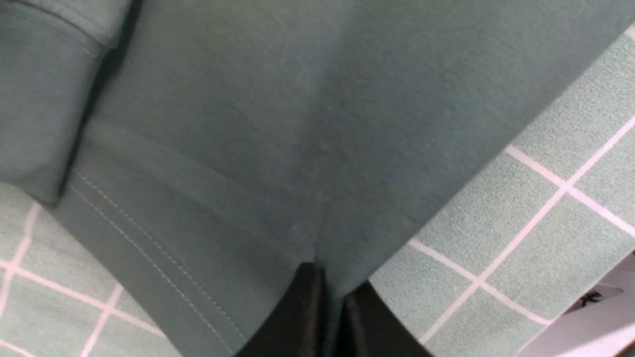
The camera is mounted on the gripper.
(1) In this picture, how far from the camera is the surface at (161, 118)?
a: 21.3cm b: 14.4cm
Solution: b
(2) For this image, determine the depth of the surface at (481, 188).
a: 10.9cm b: 22.7cm c: 32.7cm d: 15.7cm
Solution: d
(3) What's the length of the vector from the surface at (82, 322) to the surface at (481, 188)?
a: 8.2cm b: 4.0cm c: 2.0cm d: 16.5cm
Solution: d
(4) Give me the depth of the surface at (564, 239).
a: 34.9cm b: 7.7cm c: 74.1cm d: 16.4cm
Solution: d
(5) Camera distance of the surface at (537, 296)?
a: 17.4cm b: 36.9cm
Solution: a
